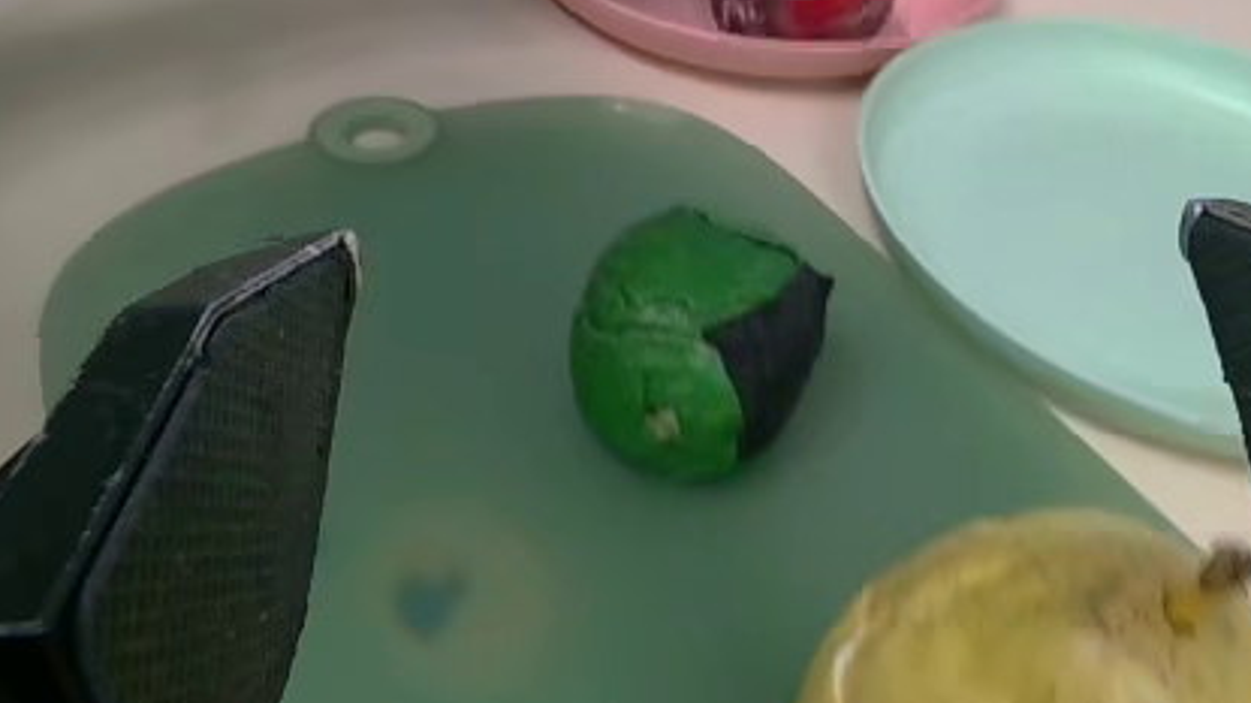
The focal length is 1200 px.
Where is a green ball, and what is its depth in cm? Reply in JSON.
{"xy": [700, 315], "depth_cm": 24.2}
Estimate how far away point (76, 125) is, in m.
0.345
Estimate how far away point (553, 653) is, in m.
0.227
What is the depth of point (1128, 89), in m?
0.409
